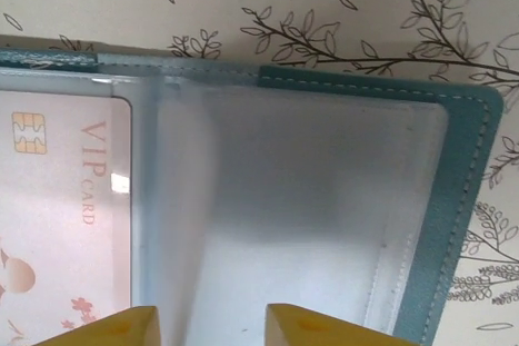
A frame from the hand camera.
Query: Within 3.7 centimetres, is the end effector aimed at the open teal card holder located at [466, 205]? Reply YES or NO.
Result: NO
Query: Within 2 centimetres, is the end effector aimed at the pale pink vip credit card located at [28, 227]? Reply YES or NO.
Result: NO
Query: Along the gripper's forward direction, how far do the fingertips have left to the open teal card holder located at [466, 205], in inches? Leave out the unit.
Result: 1.5
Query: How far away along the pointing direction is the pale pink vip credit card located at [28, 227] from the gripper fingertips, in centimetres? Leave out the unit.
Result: 3.7
